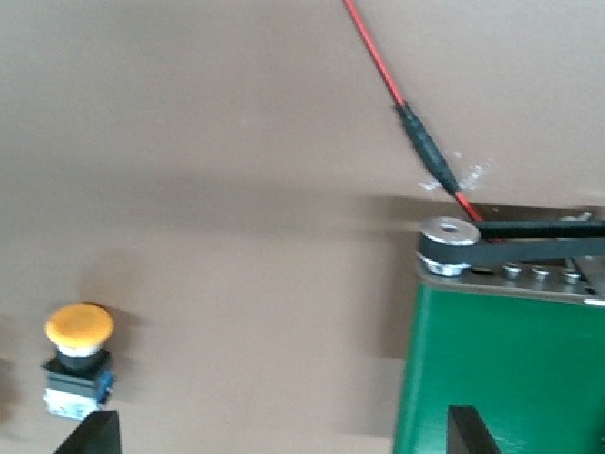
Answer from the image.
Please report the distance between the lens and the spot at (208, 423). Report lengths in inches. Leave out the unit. 16.3
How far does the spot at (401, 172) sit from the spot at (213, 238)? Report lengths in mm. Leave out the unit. 122
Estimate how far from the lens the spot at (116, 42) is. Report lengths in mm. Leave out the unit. 300
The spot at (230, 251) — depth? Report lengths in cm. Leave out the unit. 34.9
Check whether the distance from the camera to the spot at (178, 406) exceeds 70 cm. no
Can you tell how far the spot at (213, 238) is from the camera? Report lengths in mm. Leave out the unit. 346
